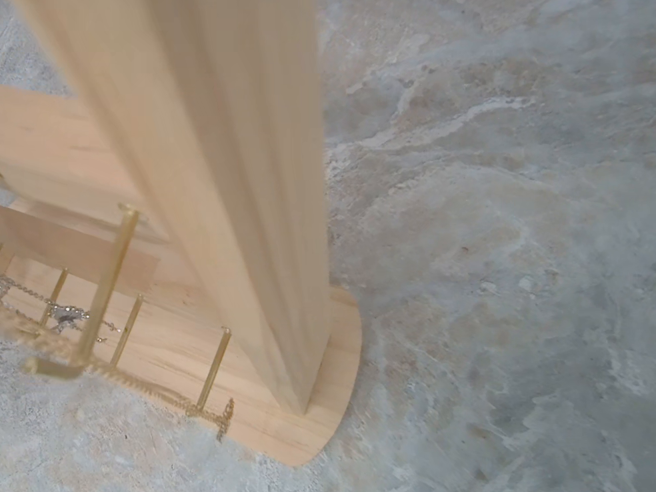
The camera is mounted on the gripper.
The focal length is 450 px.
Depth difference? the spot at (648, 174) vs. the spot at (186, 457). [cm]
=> 5.2cm
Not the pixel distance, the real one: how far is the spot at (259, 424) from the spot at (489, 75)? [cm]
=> 22.9cm
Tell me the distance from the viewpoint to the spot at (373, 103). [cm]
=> 30.1cm
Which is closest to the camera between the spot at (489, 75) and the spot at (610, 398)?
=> The spot at (610, 398)
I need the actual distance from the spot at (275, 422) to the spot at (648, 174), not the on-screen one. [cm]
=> 21.7cm
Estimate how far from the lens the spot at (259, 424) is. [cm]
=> 22.4cm
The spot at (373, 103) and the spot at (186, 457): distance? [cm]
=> 22.5cm
